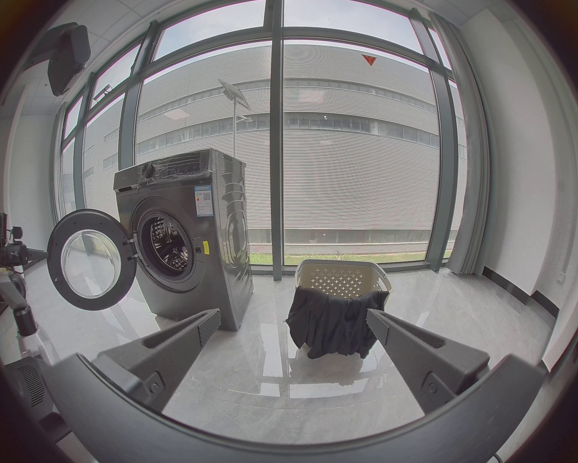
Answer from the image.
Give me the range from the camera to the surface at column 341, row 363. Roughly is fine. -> Around 53 centimetres.
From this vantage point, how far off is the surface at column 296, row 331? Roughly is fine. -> Looks like 51 centimetres.
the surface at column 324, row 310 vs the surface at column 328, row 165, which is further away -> The surface at column 328, row 165, by depth.
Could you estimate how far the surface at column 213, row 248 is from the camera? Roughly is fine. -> 56 centimetres, roughly.
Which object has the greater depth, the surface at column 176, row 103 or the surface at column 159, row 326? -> That's the surface at column 176, row 103.
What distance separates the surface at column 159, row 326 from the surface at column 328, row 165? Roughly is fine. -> Just about 151 centimetres.
